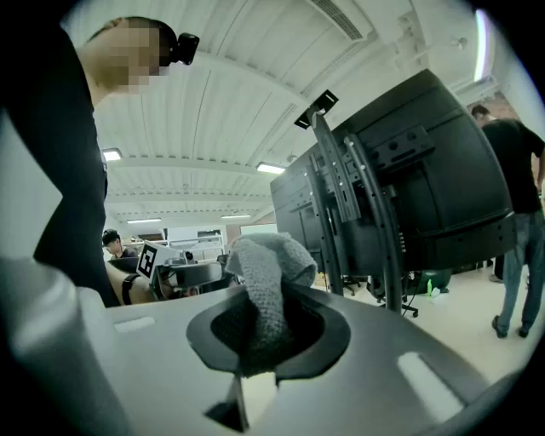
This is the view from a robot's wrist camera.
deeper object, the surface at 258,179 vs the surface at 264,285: The surface at 258,179.
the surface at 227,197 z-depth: 392 centimeters.
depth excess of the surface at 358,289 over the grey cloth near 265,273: 187 centimeters.
